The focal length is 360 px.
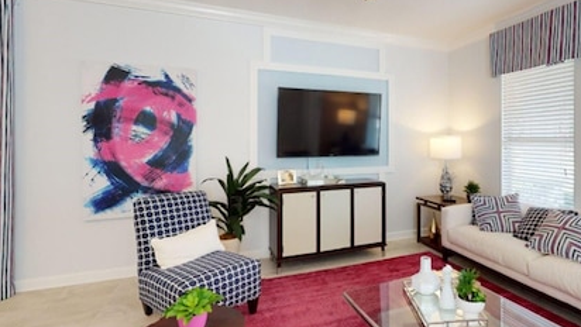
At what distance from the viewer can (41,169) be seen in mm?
3740

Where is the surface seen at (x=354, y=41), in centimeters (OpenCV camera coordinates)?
(83, -151, 443)

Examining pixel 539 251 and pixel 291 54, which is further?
pixel 291 54

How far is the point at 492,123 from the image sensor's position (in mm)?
4024

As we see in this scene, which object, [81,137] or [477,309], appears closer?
[477,309]

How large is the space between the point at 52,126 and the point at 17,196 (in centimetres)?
69

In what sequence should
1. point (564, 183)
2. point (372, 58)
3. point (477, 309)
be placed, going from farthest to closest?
point (372, 58), point (564, 183), point (477, 309)

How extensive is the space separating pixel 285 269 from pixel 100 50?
2.78 meters

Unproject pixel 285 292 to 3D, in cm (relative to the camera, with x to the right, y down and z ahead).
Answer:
(-2, 115, 324)

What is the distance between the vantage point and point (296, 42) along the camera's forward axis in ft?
14.0

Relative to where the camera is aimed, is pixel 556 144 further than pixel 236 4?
No

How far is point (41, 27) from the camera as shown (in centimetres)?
370

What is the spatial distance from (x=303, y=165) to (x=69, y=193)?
89.5 inches

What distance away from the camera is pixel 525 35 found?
135 inches

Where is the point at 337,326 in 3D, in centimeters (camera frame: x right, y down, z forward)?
(36, 118, 257)

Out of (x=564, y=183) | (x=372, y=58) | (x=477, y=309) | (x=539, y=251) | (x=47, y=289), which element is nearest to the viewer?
(x=477, y=309)

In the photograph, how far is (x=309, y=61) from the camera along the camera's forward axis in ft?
14.1

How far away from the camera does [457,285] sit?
6.33 feet

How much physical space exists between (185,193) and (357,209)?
1.80m

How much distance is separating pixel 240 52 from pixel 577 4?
11.0 ft

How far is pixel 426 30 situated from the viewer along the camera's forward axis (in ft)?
14.0

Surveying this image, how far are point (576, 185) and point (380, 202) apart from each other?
199cm

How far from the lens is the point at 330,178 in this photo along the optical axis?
4.25m
